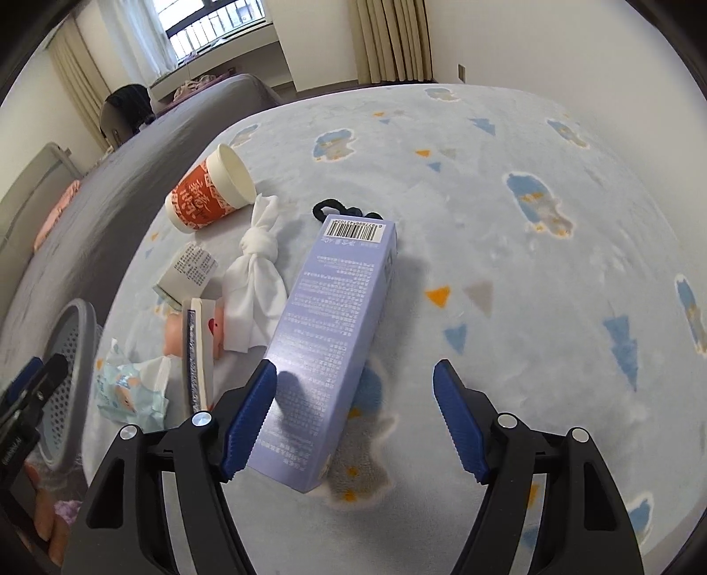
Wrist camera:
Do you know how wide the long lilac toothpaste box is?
4.8 cm, roughly.
